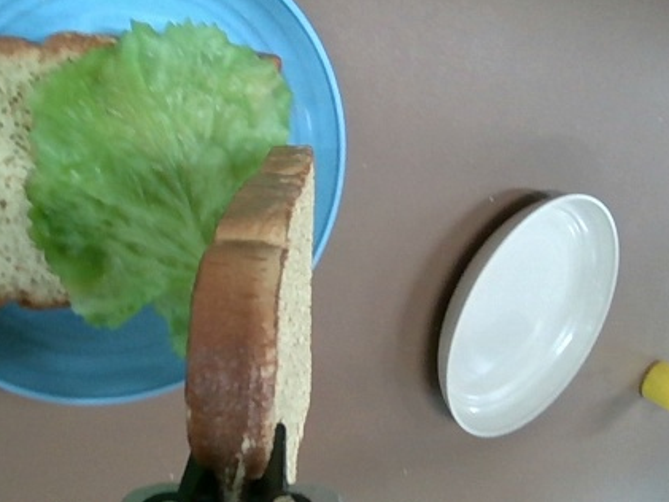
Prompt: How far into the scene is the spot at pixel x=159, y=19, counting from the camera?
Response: The spot at pixel x=159, y=19 has a depth from the camera of 9.7 in.

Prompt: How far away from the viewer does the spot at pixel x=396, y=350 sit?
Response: Measured from the camera, the spot at pixel x=396, y=350 is 17.2 in away.

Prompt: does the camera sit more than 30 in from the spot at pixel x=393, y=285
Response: No

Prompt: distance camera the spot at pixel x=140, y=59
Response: Relative to the camera, the spot at pixel x=140, y=59 sits at a depth of 8.7 in.

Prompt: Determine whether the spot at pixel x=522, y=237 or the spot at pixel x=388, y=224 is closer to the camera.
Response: In the depth comparison of the spot at pixel x=522, y=237 and the spot at pixel x=388, y=224, the closer one is the spot at pixel x=388, y=224.

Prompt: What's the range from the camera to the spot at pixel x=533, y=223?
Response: From the viewpoint of this photo, the spot at pixel x=533, y=223 is 18.6 in away.

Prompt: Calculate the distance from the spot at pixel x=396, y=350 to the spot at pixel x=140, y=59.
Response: The vector from the spot at pixel x=396, y=350 to the spot at pixel x=140, y=59 has a length of 11.0 in.

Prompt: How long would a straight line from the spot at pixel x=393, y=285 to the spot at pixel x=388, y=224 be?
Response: The direct distance between the spot at pixel x=393, y=285 and the spot at pixel x=388, y=224 works out to 1.8 in.

